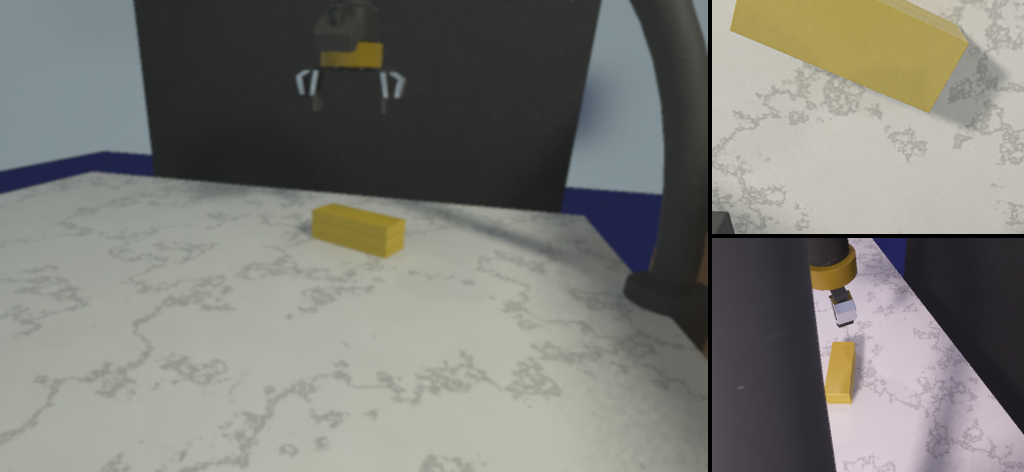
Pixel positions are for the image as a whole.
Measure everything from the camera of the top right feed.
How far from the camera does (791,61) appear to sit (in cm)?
28.1

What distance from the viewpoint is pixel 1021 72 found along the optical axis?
10.98 inches

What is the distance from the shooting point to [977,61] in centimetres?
27.6

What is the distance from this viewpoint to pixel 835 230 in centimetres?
35.7

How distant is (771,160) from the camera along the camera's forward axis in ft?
1.054

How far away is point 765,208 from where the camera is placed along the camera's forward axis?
1.136ft

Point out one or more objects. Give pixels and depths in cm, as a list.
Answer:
- block [844, 24]: 22.2 cm

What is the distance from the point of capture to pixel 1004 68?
278 millimetres
